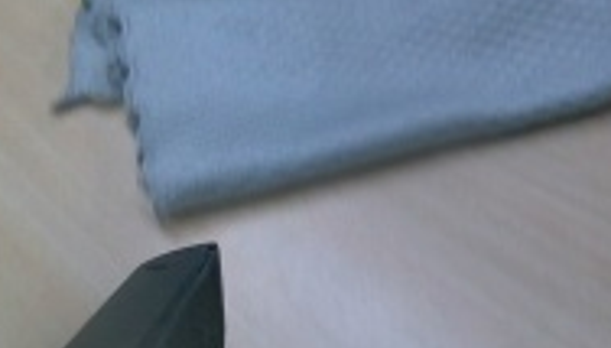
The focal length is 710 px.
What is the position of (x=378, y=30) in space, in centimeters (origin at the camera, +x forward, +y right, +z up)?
(17.6, 1.8, 3.5)

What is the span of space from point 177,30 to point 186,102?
2.1 cm

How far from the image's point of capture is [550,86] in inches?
6.22

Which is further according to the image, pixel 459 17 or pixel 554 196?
pixel 459 17

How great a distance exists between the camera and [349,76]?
0.555ft

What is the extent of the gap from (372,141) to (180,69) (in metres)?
0.049

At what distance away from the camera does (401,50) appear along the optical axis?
0.568 feet

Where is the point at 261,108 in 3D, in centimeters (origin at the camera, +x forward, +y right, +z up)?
(16.3, -0.9, 1.4)

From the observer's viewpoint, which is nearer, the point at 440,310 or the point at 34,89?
the point at 440,310

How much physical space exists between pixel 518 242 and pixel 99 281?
0.085m

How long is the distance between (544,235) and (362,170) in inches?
1.62

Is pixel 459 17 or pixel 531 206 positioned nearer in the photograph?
pixel 531 206

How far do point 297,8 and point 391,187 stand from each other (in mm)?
56

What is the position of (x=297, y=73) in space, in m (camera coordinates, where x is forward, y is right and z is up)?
(0.170, -0.001, 0.023)

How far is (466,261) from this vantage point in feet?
0.454

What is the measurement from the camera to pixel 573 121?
0.156 meters

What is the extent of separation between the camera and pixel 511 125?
15.6cm

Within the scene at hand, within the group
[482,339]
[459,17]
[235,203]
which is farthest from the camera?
[459,17]

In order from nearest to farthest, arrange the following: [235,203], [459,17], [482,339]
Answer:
1. [482,339]
2. [235,203]
3. [459,17]

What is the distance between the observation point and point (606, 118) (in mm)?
156

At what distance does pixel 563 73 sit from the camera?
0.520 feet

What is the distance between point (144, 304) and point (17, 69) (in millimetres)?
120

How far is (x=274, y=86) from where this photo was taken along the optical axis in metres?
0.168
